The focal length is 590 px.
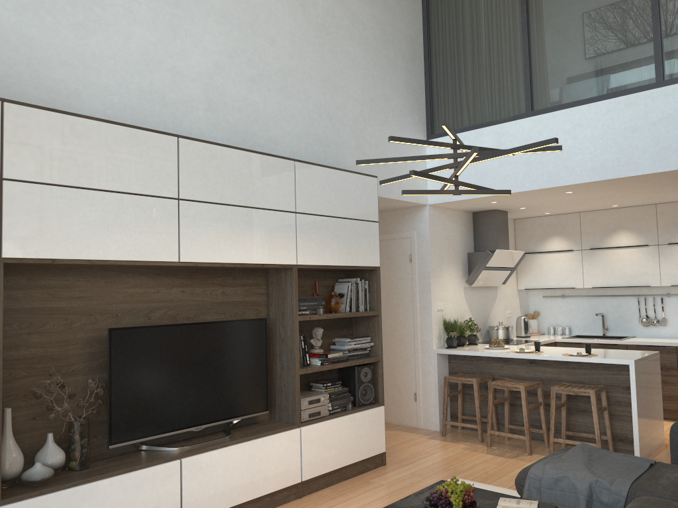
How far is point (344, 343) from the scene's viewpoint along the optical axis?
4892 mm

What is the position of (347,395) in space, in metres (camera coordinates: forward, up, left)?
(4.77, -1.15, -0.07)

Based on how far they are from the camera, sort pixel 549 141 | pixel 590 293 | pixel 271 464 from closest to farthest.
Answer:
1. pixel 549 141
2. pixel 271 464
3. pixel 590 293

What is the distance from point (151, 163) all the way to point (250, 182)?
76cm

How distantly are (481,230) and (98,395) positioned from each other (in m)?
4.83

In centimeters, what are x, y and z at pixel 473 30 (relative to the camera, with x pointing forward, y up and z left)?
(608, 232, -140)

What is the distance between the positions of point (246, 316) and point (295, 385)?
0.62 meters

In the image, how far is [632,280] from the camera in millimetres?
6870

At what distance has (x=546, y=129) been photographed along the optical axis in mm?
5479

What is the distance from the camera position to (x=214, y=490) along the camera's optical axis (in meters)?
3.69

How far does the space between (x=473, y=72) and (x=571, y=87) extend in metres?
1.07

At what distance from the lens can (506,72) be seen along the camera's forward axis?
5.82m

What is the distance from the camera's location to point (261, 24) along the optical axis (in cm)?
469

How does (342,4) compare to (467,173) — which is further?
(467,173)

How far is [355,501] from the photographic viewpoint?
4167 mm

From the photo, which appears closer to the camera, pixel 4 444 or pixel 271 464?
pixel 4 444

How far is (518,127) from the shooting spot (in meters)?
5.67

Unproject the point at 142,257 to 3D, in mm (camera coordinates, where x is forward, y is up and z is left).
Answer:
(3418, -21, 1143)

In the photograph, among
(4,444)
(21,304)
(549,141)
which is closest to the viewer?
(549,141)

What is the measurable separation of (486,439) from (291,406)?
2.41m

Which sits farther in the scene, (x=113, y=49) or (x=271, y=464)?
(x=271, y=464)

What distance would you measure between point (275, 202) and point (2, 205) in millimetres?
1799

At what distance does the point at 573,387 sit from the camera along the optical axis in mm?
5188
